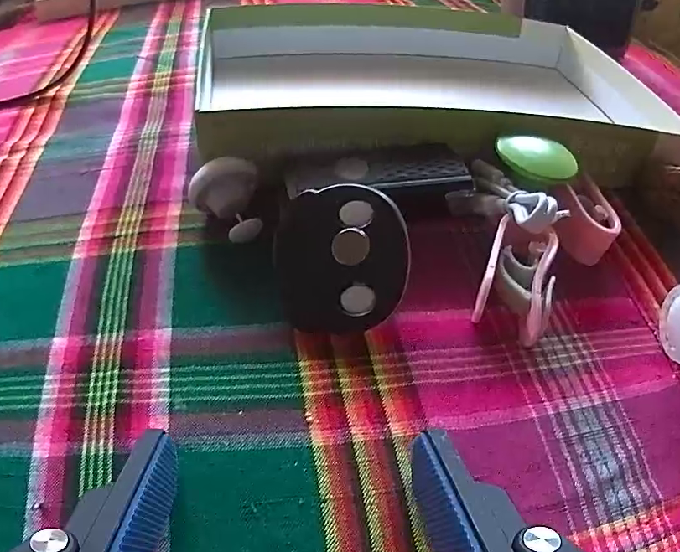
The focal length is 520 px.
Tell me the distance between the green disc at pixel (x=535, y=157) and the spot at (x=425, y=277). (in inches) Tell me briefly.
Close to 2.4 inches.
Checking: how far is the open green-sided tray box at pixel (x=426, y=73) from the spot at (x=178, y=186)? (in inches) Answer in a sentence.
It comes to 6.7 inches.
How far from the camera would you say the open green-sided tray box at pixel (x=426, y=73) is? (in inches) Answer in a sentence.
I'd estimate 11.4 inches.
What distance separates the spot at (x=318, y=204) from the camera? (in inches) Tell me briefly.
5.8 inches, roughly.
How much farther into the scene does the spot at (x=659, y=113) lie than the green disc at pixel (x=535, y=157)? (in inches) Answer in a sentence.
It's 2.2 inches deeper.
